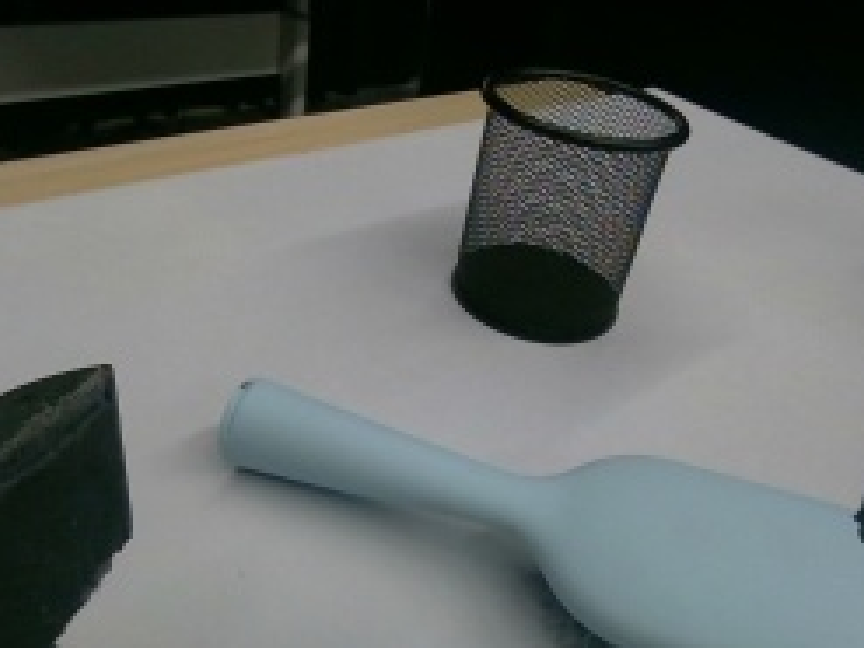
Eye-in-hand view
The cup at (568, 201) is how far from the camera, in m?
About 0.307 m

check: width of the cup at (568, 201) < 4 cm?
No

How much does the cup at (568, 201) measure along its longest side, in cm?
About 12.7 cm

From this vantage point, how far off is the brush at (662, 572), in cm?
About 20.0 cm

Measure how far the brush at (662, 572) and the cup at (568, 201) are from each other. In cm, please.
About 15.9 cm

